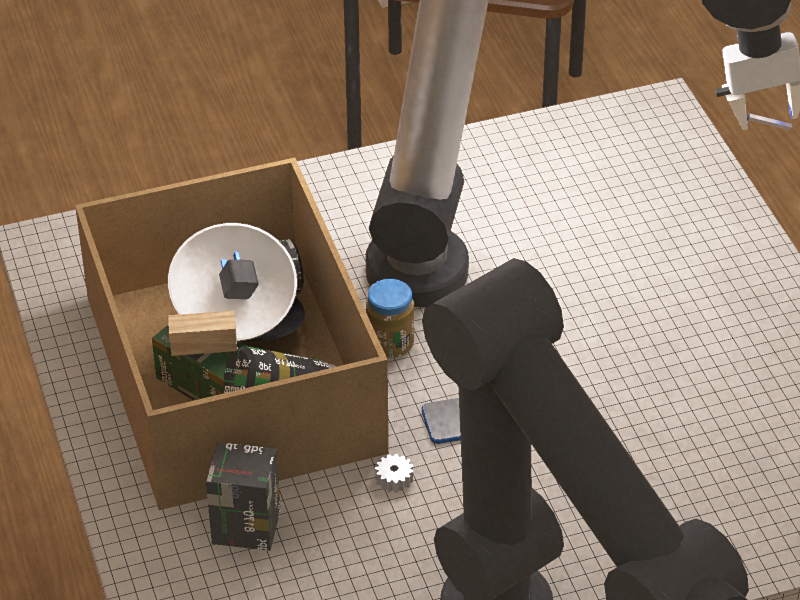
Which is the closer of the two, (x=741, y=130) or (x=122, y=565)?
(x=122, y=565)

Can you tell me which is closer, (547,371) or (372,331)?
(547,371)

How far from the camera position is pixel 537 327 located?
244.5cm

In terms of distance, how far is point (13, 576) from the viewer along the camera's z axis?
153.10 inches

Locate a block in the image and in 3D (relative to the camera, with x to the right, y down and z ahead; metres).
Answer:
(202, 333), at (-0.246, 0.042, 2.925)

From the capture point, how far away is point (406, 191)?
306.7cm

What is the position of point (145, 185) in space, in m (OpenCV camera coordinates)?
(-0.499, -0.224, 4.597)

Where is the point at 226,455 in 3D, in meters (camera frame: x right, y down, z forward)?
(-0.209, 0.187, 2.822)

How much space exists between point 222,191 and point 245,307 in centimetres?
18.0

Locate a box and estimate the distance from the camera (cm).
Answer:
[243, 496], 279.9 cm

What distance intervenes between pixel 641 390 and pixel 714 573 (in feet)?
2.205

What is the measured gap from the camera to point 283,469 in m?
2.934

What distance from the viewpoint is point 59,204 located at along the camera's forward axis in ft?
14.954

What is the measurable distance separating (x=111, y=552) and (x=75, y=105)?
6.767 feet

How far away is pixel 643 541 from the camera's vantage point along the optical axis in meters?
2.408

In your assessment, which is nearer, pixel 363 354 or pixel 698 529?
pixel 698 529

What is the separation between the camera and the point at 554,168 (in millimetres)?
3375

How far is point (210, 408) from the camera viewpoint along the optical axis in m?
2.818

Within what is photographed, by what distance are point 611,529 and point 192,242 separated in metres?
0.844
